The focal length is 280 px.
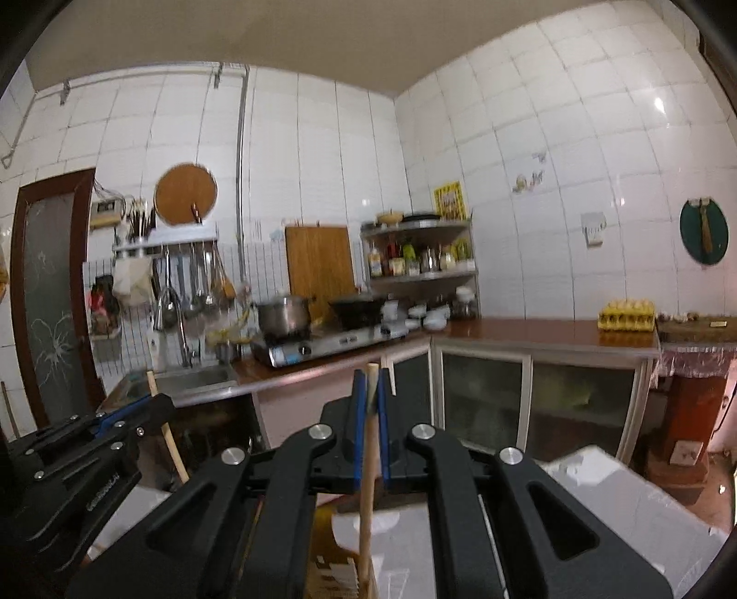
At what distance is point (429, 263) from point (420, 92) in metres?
1.513

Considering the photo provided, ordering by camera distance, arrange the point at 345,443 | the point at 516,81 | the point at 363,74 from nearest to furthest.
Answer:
the point at 345,443 → the point at 516,81 → the point at 363,74

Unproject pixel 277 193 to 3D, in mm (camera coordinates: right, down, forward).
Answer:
(-550, -648, 1541)

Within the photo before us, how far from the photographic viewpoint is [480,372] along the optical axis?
123.1cm

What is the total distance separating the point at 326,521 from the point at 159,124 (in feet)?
6.282

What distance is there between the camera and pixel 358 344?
1.246 m

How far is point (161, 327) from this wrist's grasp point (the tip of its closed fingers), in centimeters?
111.4

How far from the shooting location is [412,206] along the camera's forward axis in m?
2.170

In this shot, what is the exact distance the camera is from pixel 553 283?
1.362 m

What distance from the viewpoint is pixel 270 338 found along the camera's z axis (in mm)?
1198

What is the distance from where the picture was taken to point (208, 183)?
127.2cm

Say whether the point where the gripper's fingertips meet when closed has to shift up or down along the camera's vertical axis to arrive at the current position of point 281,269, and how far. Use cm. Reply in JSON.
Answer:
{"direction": "up", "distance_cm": 22.7}

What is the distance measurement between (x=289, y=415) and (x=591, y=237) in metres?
1.685

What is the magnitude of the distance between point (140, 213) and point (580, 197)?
2.259m

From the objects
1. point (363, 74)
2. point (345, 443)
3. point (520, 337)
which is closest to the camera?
point (345, 443)

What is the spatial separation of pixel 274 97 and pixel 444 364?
6.579 ft

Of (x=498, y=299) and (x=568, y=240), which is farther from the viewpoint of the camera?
(x=498, y=299)

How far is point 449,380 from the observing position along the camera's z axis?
4.552 feet

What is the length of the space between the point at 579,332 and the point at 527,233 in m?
0.704

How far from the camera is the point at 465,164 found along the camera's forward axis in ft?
5.615

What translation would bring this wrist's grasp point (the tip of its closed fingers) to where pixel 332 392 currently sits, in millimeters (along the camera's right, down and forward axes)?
(-158, 340, 1018)

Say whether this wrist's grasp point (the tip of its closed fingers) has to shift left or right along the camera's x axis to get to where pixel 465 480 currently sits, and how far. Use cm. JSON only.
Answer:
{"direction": "right", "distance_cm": 2.2}

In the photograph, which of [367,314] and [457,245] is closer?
[367,314]

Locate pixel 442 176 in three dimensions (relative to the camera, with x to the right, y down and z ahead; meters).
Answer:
(0.532, -0.921, 1.887)

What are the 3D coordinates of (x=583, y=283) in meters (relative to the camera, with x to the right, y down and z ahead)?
(1.150, -0.103, 1.211)

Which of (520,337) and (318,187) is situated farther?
(318,187)

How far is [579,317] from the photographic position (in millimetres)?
1246
